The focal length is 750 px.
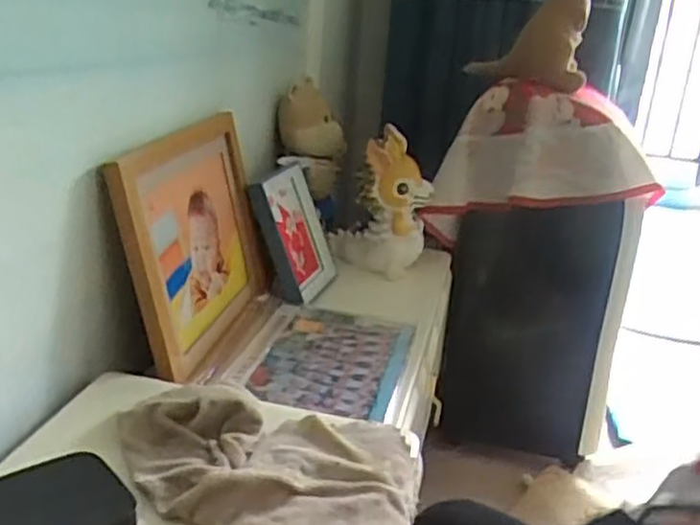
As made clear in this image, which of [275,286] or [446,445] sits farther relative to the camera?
[446,445]

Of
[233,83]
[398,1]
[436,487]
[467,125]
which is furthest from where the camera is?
[398,1]

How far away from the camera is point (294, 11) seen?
1.246m

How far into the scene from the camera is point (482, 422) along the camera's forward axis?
1475 mm

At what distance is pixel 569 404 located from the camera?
58.38 inches

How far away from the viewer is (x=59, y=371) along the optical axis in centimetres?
79.4

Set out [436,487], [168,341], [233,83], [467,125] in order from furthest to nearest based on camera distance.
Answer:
[436,487]
[467,125]
[233,83]
[168,341]

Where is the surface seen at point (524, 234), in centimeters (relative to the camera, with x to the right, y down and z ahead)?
(30.6, -5.0, 131.4)

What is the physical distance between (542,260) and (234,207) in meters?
0.634

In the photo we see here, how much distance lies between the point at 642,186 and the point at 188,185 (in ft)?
2.423

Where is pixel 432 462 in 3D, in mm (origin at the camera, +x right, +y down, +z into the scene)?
(158, 381, 1426)

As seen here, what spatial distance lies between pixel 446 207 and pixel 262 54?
392mm

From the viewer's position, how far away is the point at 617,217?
51.02 inches

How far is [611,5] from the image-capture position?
58.86 inches

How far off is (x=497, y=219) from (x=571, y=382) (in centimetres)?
41.1

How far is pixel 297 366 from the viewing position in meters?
0.901

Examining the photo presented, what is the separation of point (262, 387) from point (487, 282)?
670 mm

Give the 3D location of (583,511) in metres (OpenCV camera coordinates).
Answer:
(0.409, 0.436, 1.309)

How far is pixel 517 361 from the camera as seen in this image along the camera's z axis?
1484 millimetres

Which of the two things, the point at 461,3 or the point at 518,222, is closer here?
the point at 518,222

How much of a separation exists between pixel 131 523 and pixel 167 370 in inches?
11.08

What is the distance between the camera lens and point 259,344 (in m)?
0.927

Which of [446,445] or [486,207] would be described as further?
[446,445]
